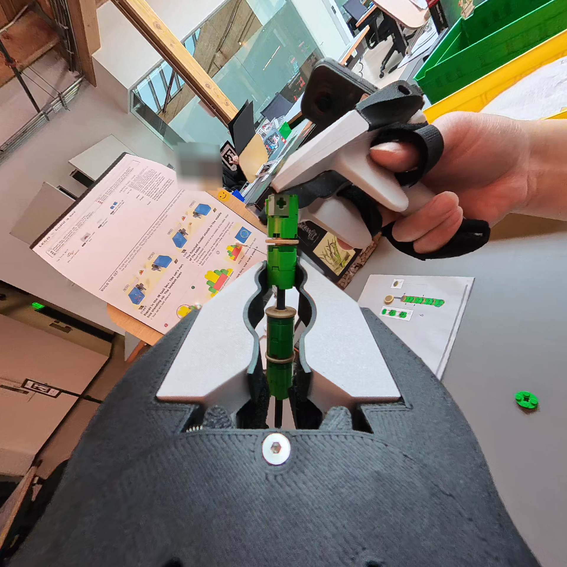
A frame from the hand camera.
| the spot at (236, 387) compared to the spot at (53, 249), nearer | The spot at (236, 387). |
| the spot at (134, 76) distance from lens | 332.7 centimetres. |
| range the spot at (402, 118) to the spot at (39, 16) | 499.1 centimetres. |
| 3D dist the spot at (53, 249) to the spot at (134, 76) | 434.3 centimetres. |
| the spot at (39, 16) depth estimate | 279.8 centimetres. |
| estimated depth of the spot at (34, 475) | 172.8 centimetres. |
